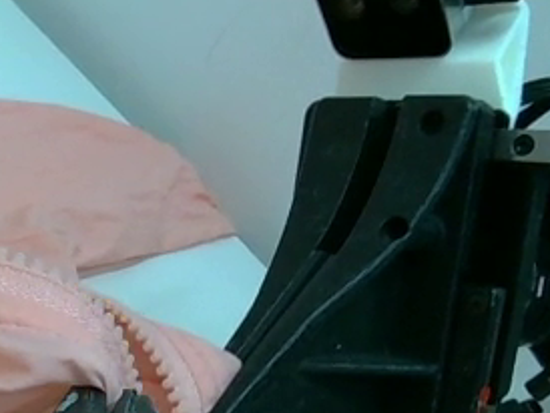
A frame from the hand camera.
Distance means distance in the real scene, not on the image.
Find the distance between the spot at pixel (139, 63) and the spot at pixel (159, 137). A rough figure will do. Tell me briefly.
Looks like 3 inches.

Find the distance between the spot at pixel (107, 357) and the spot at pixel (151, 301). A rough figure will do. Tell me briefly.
Looks like 18 inches.

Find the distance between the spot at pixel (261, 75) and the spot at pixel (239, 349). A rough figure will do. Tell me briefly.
Looks like 25 inches.

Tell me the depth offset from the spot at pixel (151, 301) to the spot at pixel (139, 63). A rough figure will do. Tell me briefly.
Something like 11 inches.

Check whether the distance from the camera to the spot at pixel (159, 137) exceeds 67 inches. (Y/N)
N

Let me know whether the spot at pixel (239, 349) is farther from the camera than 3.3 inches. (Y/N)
Y

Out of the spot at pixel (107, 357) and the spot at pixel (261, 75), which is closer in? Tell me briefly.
the spot at pixel (107, 357)

